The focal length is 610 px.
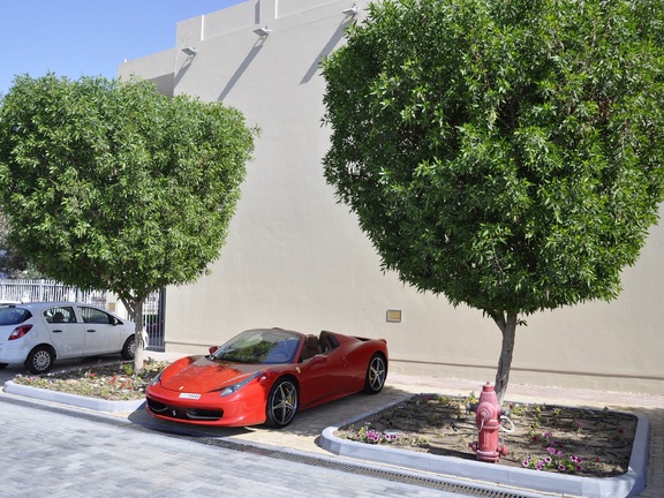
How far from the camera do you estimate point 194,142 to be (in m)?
10.9

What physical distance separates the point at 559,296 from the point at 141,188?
675 centimetres

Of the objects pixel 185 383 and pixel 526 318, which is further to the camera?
pixel 526 318

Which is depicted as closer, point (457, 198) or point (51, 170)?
point (457, 198)

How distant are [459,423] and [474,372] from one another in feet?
13.6

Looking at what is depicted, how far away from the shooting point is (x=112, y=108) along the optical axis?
1043 cm

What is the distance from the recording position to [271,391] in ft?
26.7

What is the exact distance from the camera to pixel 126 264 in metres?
10.7

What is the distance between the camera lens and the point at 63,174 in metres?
10.3

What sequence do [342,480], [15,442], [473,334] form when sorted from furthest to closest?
[473,334], [15,442], [342,480]

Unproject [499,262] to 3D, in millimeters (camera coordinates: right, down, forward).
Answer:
(1871, 148, 6824)

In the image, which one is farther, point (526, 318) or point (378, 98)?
point (526, 318)

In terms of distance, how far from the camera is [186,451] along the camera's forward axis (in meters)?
7.25

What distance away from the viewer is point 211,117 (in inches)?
445

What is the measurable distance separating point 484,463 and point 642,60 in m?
4.65

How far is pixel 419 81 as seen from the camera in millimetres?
7152

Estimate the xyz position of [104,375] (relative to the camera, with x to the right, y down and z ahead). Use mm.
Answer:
(-4599, 2550, 12326)

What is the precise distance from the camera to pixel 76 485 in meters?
5.90

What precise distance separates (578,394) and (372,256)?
5020mm

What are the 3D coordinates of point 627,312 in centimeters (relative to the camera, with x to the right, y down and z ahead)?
(540, 117, 1118)

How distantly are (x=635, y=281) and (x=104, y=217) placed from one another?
9544 millimetres

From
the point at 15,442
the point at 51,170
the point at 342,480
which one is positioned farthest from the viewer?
the point at 51,170

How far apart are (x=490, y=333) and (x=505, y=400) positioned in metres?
2.49
